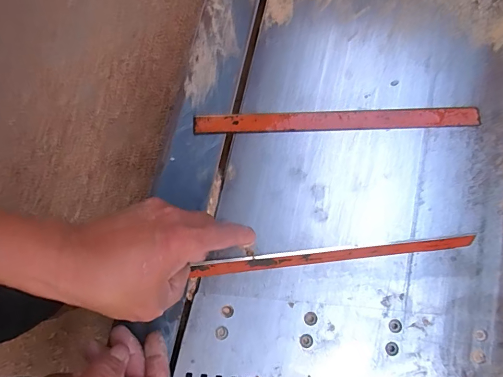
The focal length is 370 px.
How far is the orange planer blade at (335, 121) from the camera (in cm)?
40.5
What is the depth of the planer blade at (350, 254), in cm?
36.1
